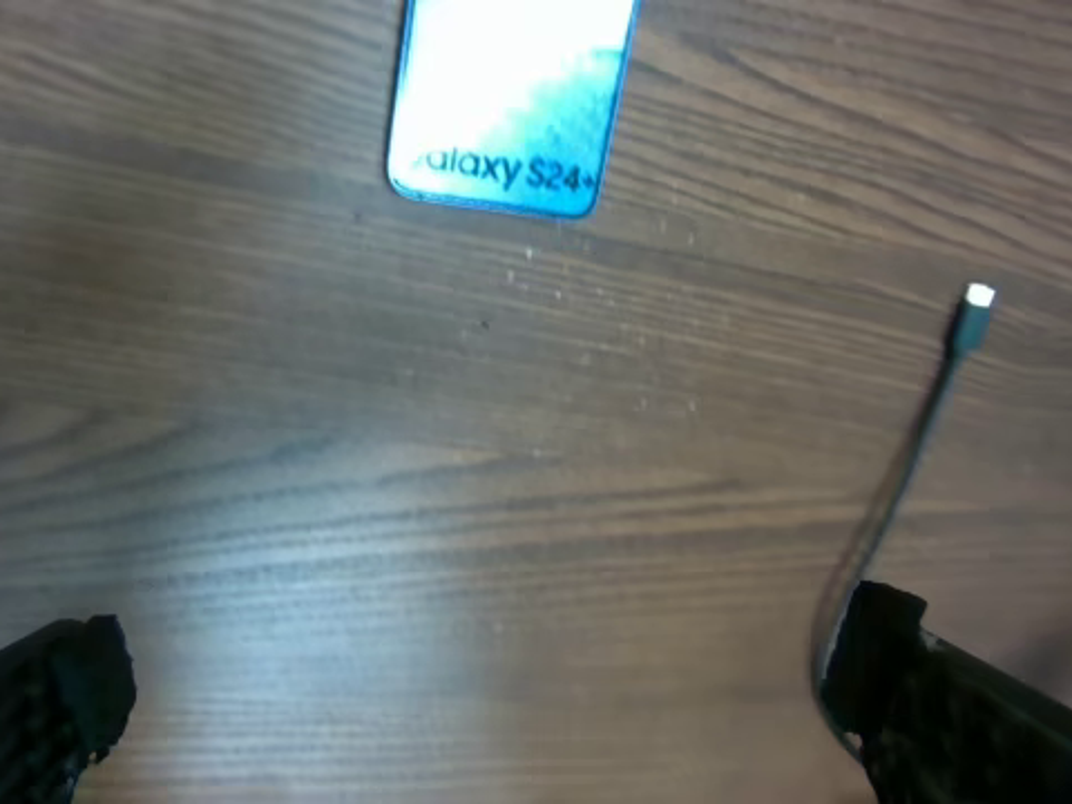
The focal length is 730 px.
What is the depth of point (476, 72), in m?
0.23
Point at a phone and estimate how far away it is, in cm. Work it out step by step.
Position in the image: (514, 63)
Opposite edges: (398, 84), (615, 112)
Span in pixels = √((615 − 398)² + (112 − 84)²) = 219 px
True span ≈ 7.4 cm
Distance = focal length × true span / span in pixels = 730 × 7.4 / 219 = 24.7 cm
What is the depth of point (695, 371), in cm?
29.6
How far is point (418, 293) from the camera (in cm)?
26.0
